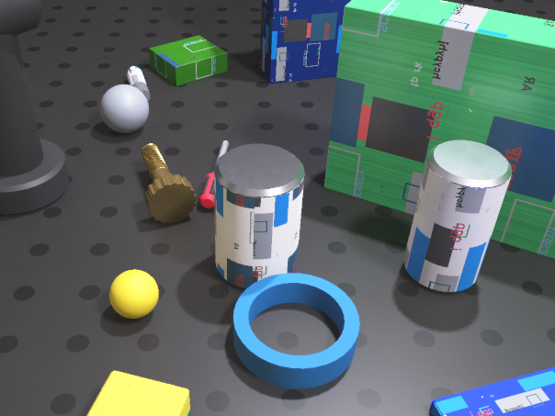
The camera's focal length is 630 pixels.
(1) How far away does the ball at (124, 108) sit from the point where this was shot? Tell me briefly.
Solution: The depth is 708 mm.
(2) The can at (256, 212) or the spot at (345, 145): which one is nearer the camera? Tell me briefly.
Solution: Going with the can at (256, 212).
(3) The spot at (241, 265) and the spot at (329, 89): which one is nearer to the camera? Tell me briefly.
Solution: The nearer one is the spot at (241, 265).
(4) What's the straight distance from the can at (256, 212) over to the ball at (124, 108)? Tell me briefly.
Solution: That's roughly 292 mm.
